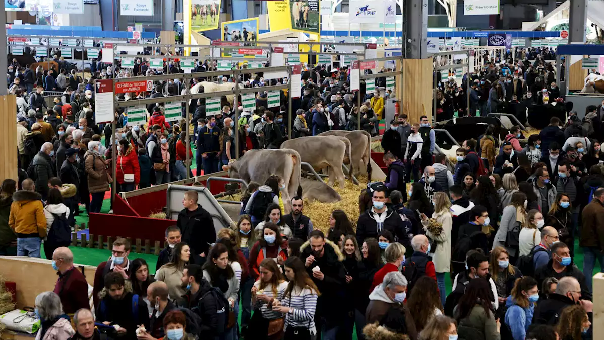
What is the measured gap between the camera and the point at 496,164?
14.4m

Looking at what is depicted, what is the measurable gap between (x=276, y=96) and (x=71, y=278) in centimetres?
1076

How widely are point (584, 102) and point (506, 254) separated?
20.0 meters

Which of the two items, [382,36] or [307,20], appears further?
[382,36]

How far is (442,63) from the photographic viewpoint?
37102mm

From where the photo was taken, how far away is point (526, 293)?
7.15 m

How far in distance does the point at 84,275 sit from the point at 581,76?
79.4ft

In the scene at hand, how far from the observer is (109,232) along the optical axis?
524 inches

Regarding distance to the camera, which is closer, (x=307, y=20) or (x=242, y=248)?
(x=242, y=248)

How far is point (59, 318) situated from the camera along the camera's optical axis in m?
6.80

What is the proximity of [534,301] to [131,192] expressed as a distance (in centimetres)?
822

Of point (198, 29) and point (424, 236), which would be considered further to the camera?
point (198, 29)

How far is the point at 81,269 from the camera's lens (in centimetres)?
909

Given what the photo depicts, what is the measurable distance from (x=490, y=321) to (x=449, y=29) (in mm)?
57848

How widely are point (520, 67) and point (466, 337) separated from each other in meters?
35.1

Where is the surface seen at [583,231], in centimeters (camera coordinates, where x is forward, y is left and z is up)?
(1035, -339, -74)

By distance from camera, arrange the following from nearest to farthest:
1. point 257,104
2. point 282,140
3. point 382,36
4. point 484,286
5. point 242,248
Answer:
point 484,286, point 242,248, point 282,140, point 257,104, point 382,36

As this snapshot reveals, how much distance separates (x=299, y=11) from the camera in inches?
1819

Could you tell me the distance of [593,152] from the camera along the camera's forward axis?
49.2ft

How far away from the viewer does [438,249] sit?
31.6ft

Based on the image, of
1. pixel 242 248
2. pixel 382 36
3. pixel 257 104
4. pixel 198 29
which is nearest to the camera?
pixel 242 248

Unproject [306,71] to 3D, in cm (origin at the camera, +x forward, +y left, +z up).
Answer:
(3251, -15, 372)

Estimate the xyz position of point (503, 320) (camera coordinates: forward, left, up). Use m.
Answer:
(7.43, -1.74, -1.30)
